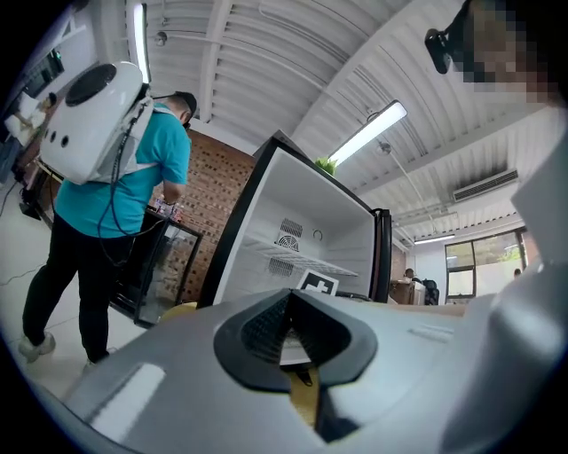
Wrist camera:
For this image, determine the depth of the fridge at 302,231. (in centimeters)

51

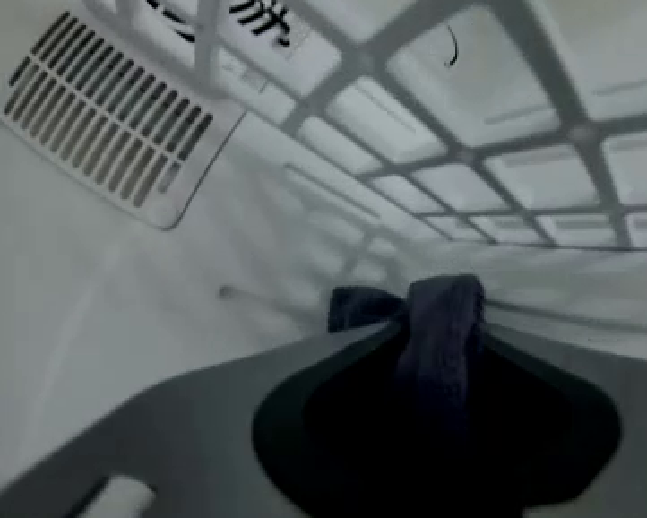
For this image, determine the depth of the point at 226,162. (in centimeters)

12

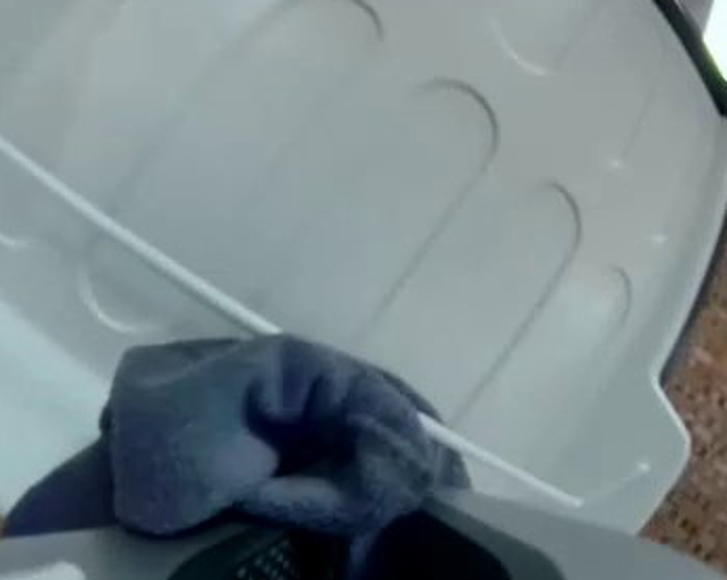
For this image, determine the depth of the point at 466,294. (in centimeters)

13

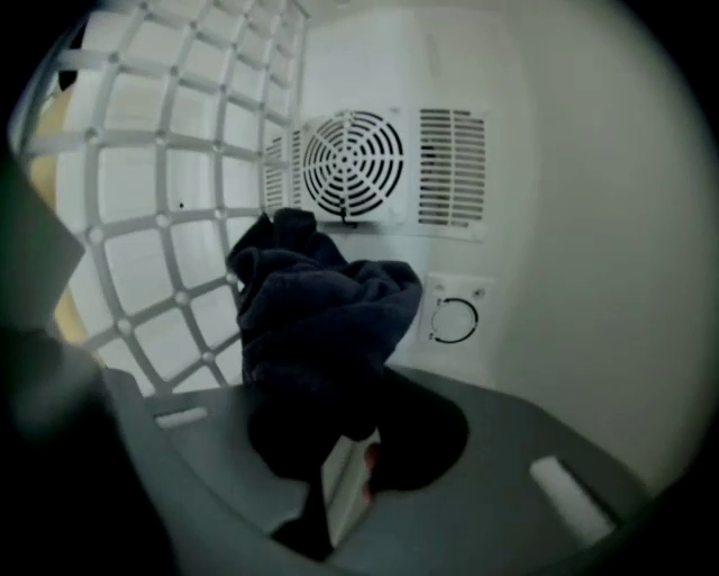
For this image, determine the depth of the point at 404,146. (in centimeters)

9

